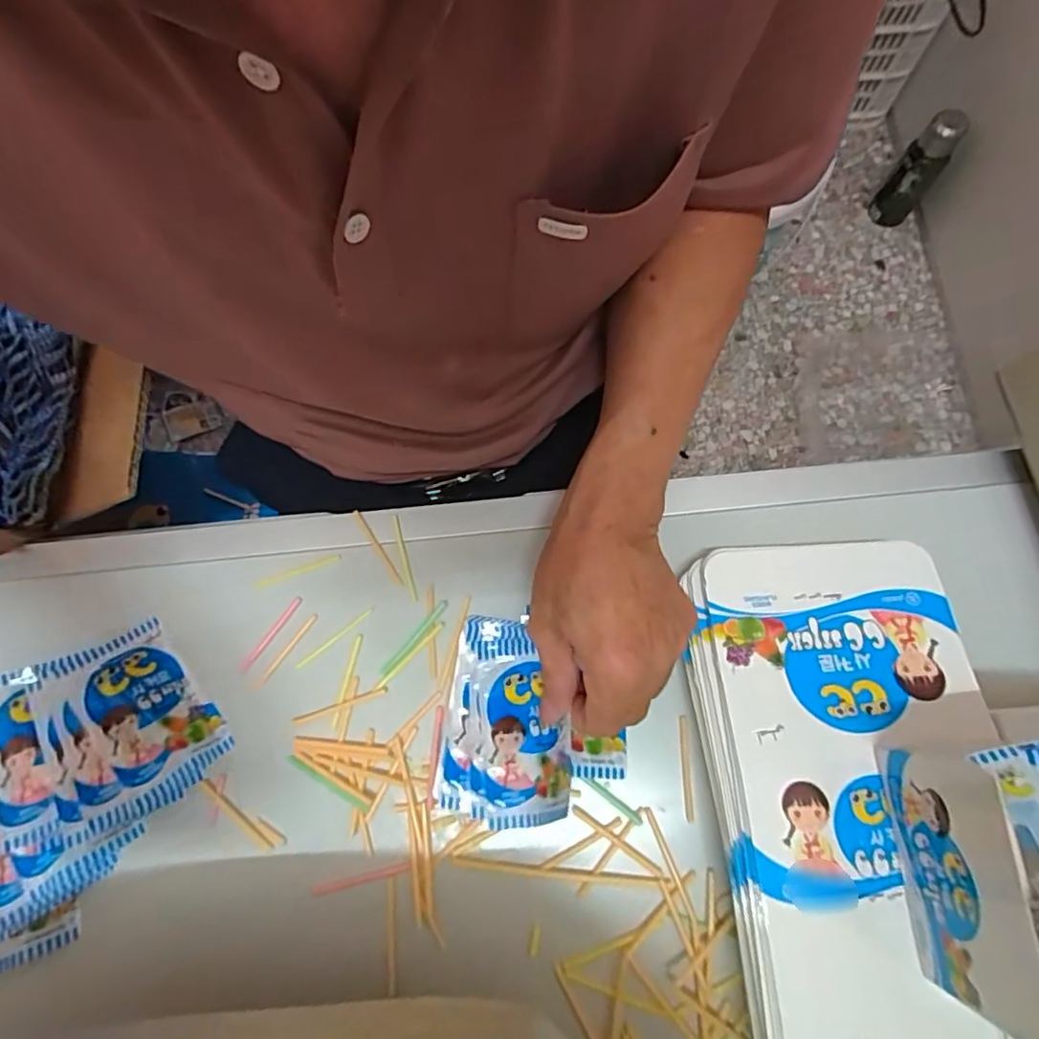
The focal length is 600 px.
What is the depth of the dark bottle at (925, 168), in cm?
111.0
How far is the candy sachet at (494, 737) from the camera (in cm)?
36.2
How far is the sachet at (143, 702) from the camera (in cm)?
38.0
